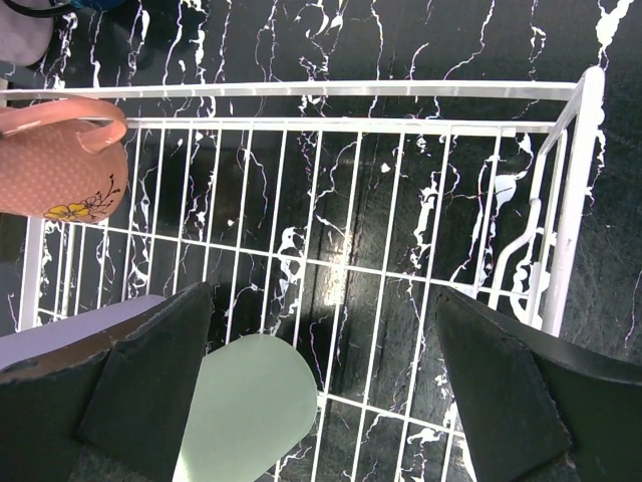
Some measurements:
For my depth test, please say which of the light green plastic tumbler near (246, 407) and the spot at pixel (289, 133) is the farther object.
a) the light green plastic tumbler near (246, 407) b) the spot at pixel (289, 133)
b)
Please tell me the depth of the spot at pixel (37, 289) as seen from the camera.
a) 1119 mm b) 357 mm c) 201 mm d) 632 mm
b)
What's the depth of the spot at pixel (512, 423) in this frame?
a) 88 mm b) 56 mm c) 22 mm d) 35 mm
a)
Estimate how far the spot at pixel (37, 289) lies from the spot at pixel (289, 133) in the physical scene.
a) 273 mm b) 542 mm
a)
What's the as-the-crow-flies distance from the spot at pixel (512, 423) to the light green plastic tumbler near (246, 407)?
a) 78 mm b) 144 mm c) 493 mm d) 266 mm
b)
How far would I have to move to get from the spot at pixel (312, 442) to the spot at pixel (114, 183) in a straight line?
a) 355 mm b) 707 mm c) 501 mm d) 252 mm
d)
